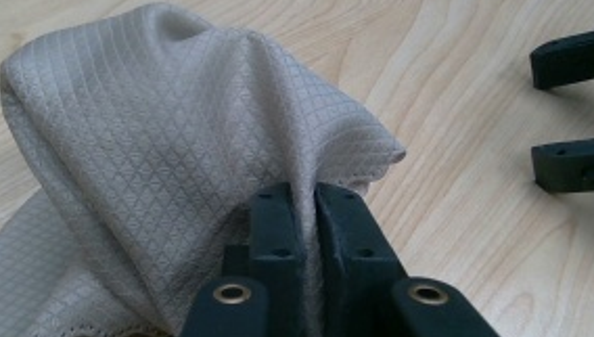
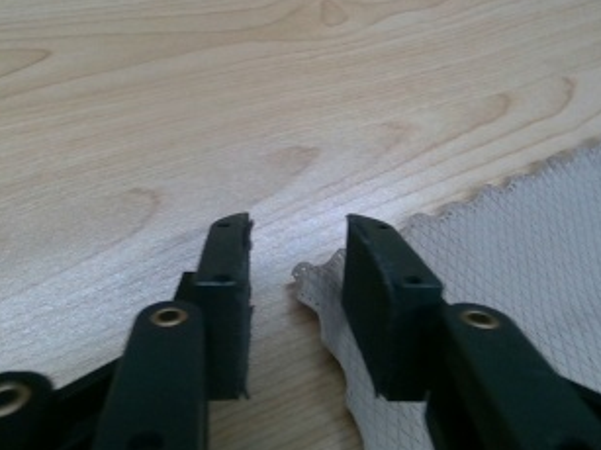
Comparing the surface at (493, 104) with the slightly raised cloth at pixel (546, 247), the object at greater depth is the surface at (493, 104).
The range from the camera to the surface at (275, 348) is 0.106 m.
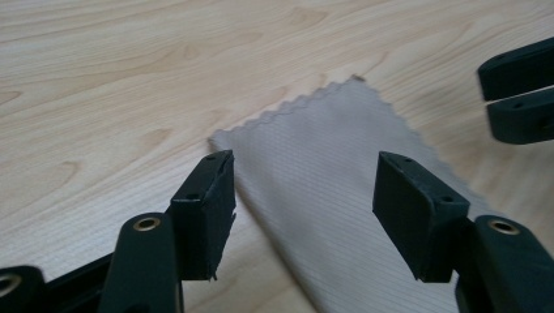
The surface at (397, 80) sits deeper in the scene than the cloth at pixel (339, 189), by 0.053 m.
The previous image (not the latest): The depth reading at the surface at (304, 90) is 0.147 m.
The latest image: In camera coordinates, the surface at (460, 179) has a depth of 0.180 m.
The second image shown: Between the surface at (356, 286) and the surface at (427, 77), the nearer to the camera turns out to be the surface at (356, 286).
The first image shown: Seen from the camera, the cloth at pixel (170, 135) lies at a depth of 0.101 m.
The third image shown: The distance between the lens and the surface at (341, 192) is 0.165 m.
